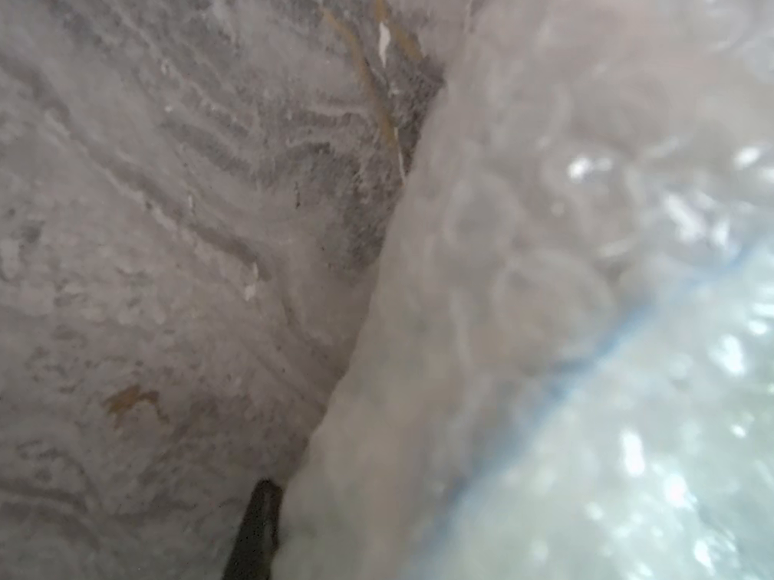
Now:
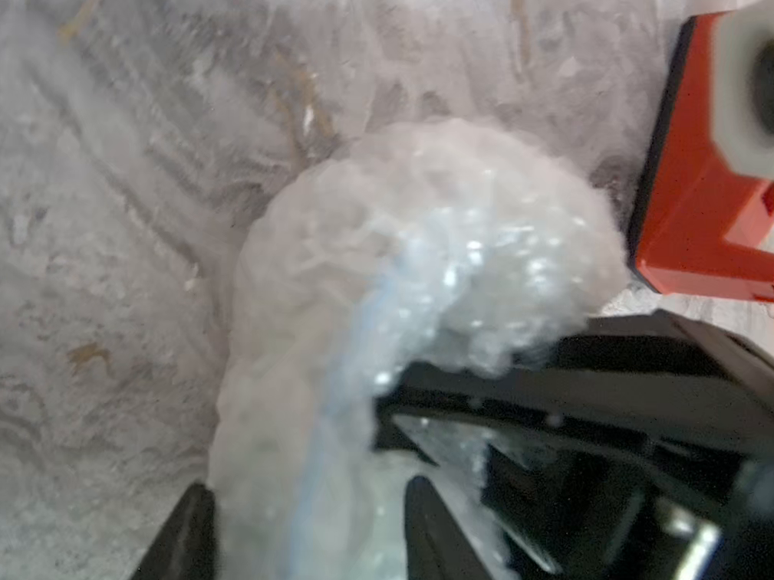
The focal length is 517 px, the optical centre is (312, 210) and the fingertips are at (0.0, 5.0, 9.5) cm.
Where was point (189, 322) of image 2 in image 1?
[257, 338]
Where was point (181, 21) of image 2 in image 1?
out of view
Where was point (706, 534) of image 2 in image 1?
out of view
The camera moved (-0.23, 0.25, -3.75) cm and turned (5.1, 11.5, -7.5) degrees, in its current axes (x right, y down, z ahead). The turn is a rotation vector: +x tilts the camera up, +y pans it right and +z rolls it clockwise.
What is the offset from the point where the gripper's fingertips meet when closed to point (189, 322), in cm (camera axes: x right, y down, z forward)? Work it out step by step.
Match in image 1: (257, 338)
Lens distortion: small
Corrected for the turn = (257, 338) rotated by (-5.1, -11.5, 7.5) degrees = (124, 379)
Disparity in x = 124 − 189 = -65 px
Pixels from centre = 124 − 312 = -188 px
Depth = (focal length × move right − pixels from centre × move ahead) / disparity = (517 × (-0.23) − (-188) × (-3.75)) / (-65) = (-118.91 − 705) / (-65) = -823.91 / (-65) = 12.7 cm
Right of the camera ≈ -3.0 cm
Down from the camera ≈ 2.6 cm
From the fingertips = (right, down, depth) − fingertips = (-3.0, 2.6, 12.7) − (0.0, 5.0, 9.5) = (-3.0, -2.4, 3.2) cm
Between the fingers? no
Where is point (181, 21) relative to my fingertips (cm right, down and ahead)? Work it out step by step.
Match in image 1: out of view, so can't triangulate
Estimated depth ≈ 12.0 cm
Right of the camera ≈ -3.0 cm
Down from the camera ≈ -4.1 cm
From the fingertips = (right, down, depth) − fingertips = (-3.0, -4.1, 12.0) − (0.0, 5.0, 9.5) = (-3.0, -9.1, 2.5) cm
Between the fingers? no
